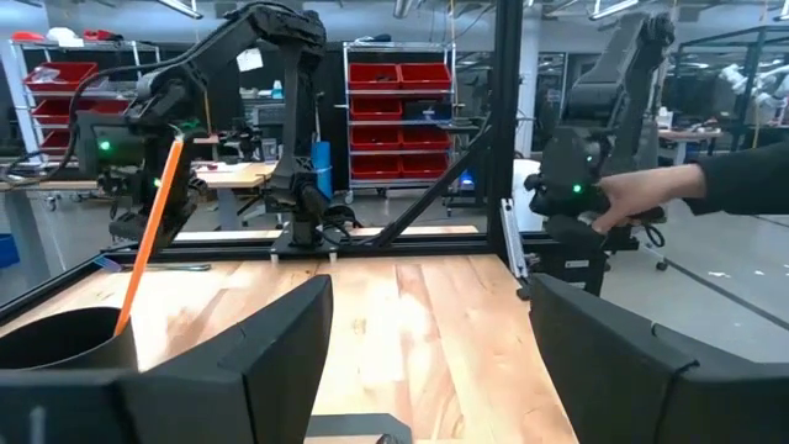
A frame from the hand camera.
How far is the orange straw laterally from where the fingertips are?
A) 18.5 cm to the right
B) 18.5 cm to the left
B
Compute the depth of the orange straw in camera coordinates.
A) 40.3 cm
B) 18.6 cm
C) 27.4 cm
C
